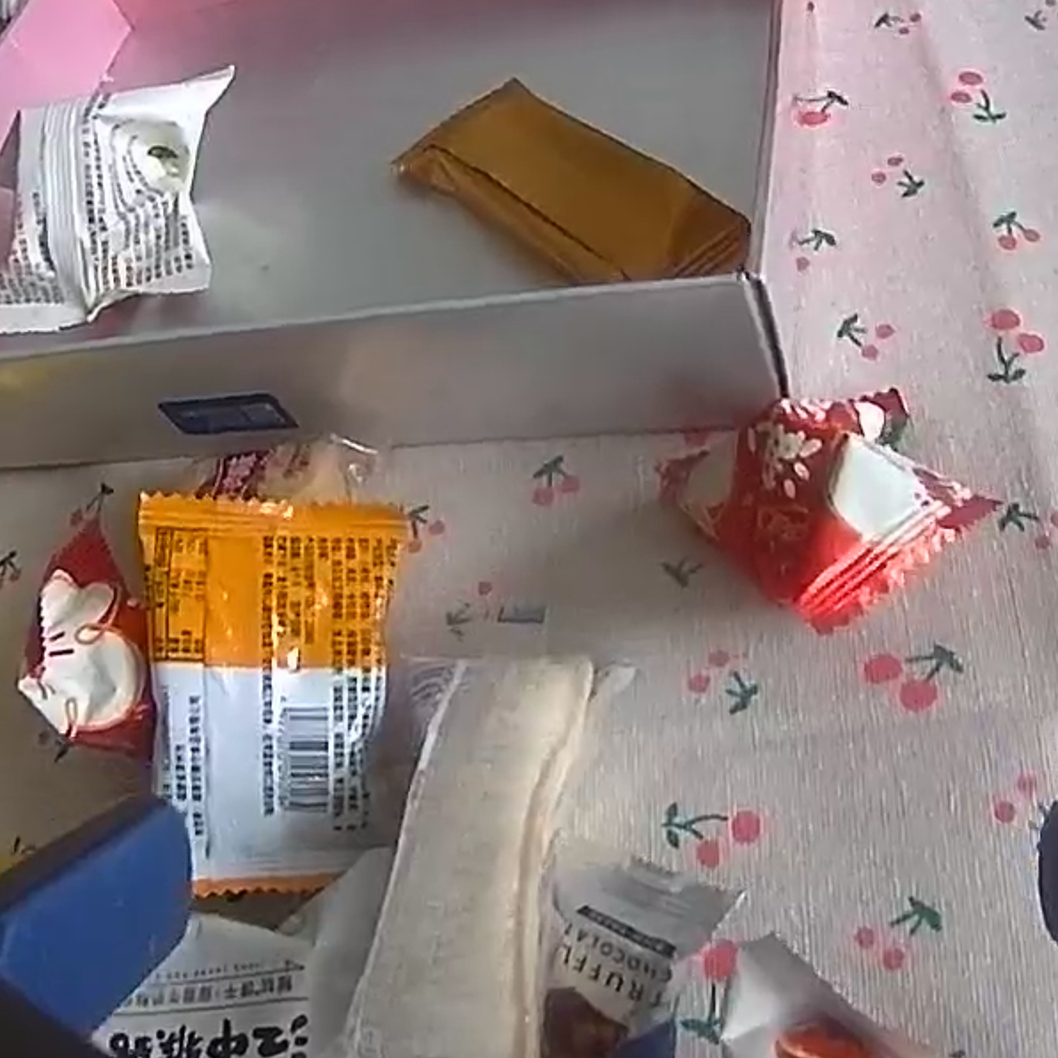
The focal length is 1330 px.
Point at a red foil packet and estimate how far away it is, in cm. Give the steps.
Location: (826, 515)
Edge pixels: (763, 414), (899, 586)
Span in pixels = √((899 - 763)² + (586 - 414)²) = 219 px
True span ≈ 3.8 cm
Distance from the camera = focal length × true span / span in pixels = 1330 × 3.8 / 219 = 23.1 cm
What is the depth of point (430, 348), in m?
0.26
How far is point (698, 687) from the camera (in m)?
0.25
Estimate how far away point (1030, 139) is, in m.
0.30
